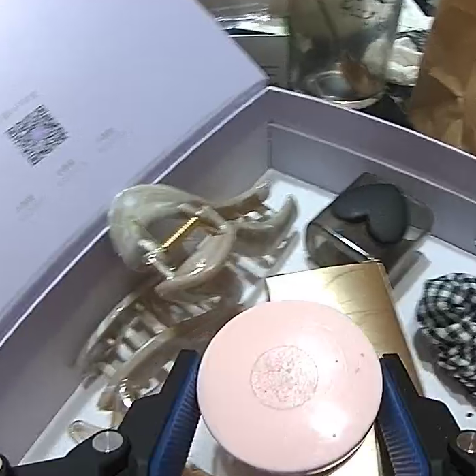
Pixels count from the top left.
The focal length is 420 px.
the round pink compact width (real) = 4.8 cm
